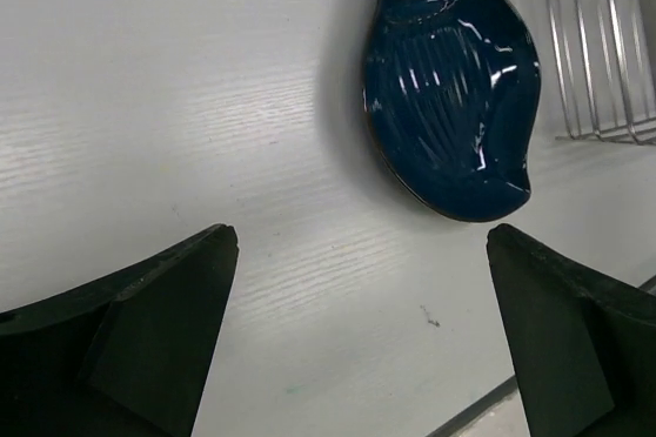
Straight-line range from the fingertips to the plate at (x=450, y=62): 19.1 cm.
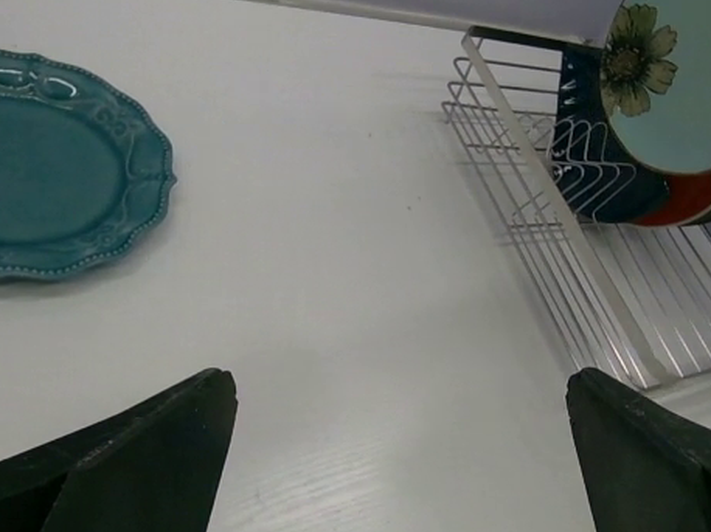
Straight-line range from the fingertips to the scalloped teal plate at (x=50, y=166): 40.3 cm.
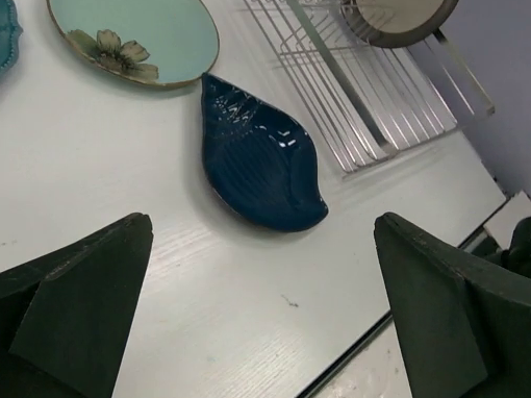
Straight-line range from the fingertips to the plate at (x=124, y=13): 42.9 cm.
